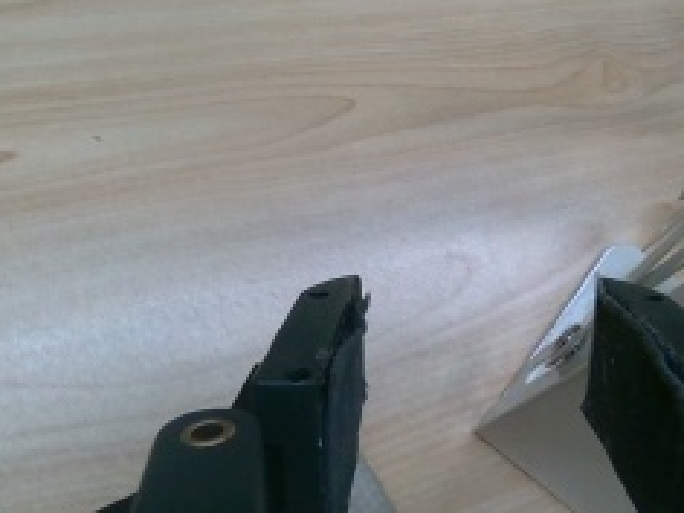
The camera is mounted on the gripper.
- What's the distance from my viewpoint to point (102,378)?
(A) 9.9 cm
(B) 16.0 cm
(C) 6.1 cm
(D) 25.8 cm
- B
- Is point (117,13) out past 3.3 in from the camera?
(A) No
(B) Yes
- B
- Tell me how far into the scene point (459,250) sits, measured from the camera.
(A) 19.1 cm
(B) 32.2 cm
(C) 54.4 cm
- A
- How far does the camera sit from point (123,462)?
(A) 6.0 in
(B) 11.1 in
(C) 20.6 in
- A
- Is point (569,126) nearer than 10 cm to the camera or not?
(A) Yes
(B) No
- B
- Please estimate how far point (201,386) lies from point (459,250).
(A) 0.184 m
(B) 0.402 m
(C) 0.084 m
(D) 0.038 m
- C
